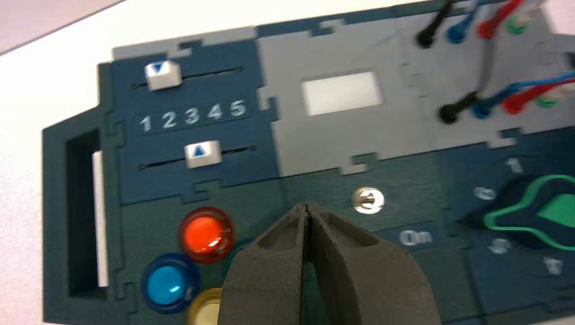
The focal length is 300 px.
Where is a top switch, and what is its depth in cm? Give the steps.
Location: (368, 199)
Endpoints: (352, 200), (384, 200)
Apparent span = 384 - 352 = 32 px
Actual span: about 2.0 cm
Depth = focal length * actual span / apparent span = 300 * 2.0 / 32 = 18.8 cm
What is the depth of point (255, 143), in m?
0.186
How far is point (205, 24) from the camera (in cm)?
20.5
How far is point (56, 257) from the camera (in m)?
0.170
